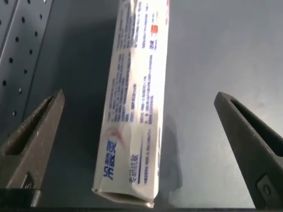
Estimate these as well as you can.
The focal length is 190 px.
Q1. I'd like the distance from the camera to the white box at (x=134, y=117). Answer in centimeters. Round it. Digits only.
A1. 13

Q2. I'd like the distance from the camera to the point at (x=265, y=117). Answer in centimeters. Round it. Digits only.
A2. 18

Q3. I'd like the distance from the camera to the point at (x=115, y=86). Answer in centimeters. Round it. Digits only.
A3. 14

